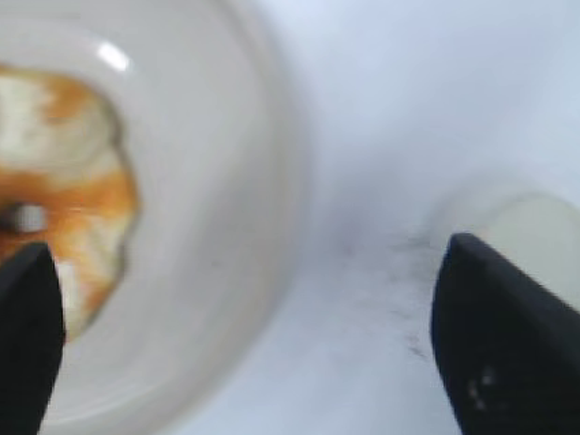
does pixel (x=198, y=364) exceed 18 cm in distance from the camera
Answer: yes
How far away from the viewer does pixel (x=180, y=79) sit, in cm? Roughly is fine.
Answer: Depth: 22 cm.
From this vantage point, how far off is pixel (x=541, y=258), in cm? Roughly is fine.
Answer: The depth is 24 cm.
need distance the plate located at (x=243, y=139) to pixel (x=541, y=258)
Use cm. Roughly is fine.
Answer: 11 cm
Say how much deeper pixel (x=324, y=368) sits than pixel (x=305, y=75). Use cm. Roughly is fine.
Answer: That's about 3 cm.
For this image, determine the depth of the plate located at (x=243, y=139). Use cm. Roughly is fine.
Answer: Its depth is about 23 cm.
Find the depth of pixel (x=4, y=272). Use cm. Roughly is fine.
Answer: Pixel (x=4, y=272) sits about 10 cm away.
